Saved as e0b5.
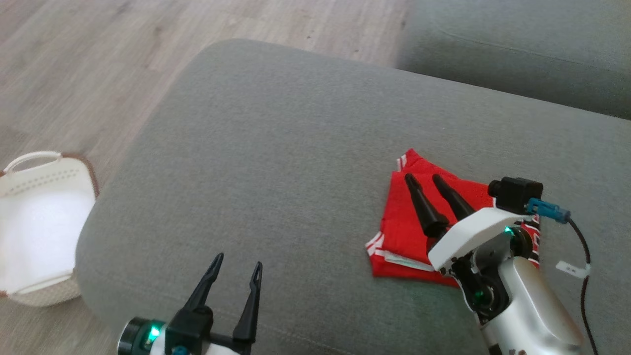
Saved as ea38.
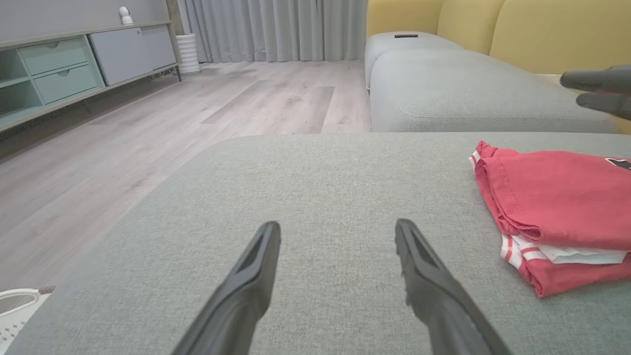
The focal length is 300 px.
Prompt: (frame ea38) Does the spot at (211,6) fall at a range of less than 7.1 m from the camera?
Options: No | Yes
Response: Yes

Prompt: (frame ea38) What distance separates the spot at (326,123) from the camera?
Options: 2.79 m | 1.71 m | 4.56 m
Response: 1.71 m

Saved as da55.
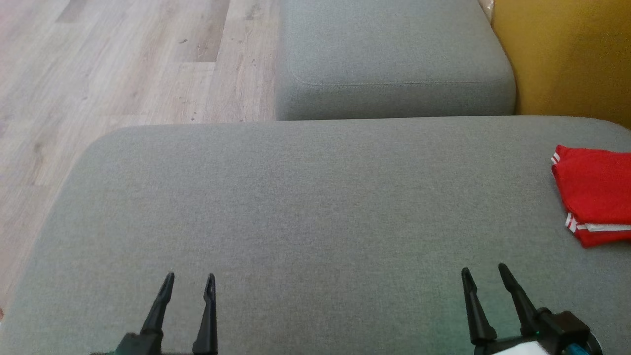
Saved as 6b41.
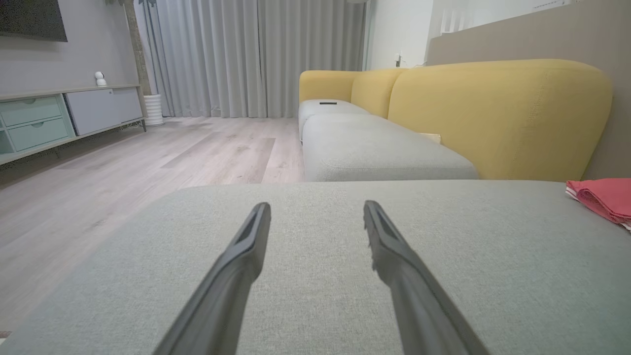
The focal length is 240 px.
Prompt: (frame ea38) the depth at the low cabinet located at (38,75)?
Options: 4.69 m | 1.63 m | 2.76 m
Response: 1.63 m

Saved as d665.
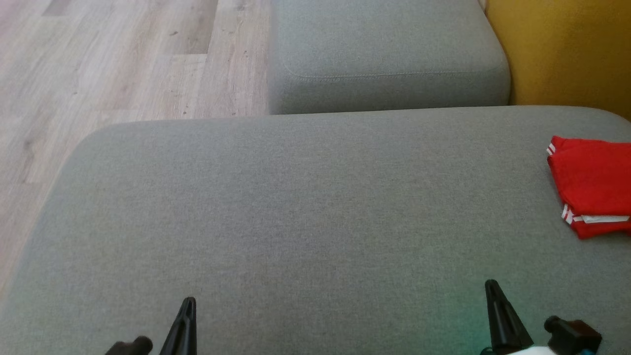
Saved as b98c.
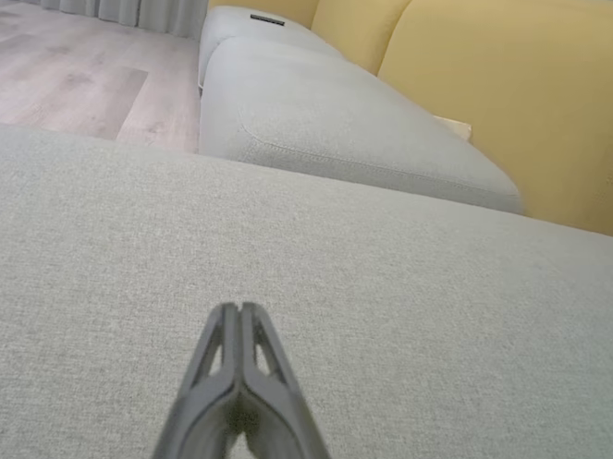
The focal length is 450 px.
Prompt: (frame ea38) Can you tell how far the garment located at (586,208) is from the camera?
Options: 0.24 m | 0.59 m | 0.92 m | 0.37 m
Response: 0.24 m

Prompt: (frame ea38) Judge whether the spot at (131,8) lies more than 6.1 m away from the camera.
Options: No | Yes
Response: No

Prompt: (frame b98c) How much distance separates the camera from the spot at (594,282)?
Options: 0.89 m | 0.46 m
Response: 0.46 m

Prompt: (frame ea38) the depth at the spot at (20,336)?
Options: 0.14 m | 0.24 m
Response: 0.24 m

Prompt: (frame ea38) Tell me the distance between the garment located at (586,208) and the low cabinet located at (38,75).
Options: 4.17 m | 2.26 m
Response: 2.26 m

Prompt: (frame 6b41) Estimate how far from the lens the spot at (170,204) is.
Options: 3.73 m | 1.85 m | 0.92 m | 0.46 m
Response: 0.46 m

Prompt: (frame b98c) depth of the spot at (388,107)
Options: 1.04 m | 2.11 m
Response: 1.04 m

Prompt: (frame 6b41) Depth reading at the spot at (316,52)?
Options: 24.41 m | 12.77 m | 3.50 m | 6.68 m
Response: 3.50 m

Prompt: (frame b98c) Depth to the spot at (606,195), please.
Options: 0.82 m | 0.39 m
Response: 0.82 m

